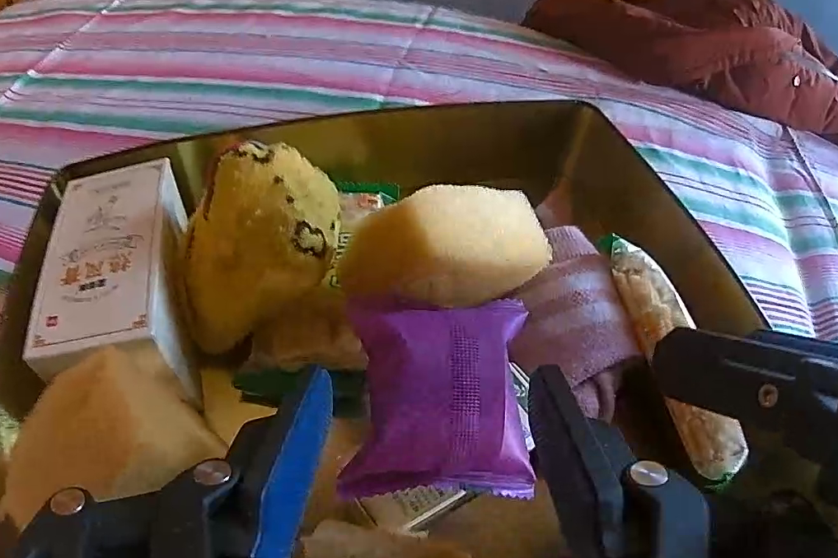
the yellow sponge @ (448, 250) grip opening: 39 mm
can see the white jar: No
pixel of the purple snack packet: (440, 397)
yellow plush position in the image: (259, 259)
